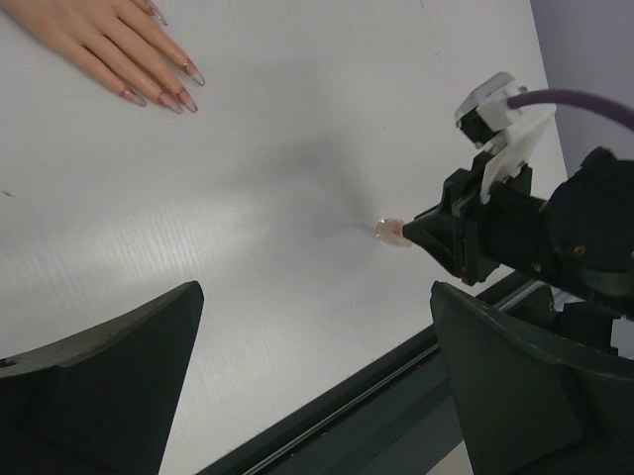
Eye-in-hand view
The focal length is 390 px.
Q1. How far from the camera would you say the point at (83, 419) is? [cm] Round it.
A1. approximately 8 cm

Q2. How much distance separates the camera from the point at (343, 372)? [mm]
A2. approximately 433 mm

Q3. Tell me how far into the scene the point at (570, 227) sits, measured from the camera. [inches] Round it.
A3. approximately 7 in

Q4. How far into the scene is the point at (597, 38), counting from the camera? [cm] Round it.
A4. approximately 66 cm

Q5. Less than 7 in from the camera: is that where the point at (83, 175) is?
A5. nope

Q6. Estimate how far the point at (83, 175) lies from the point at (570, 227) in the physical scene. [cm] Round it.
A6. approximately 34 cm

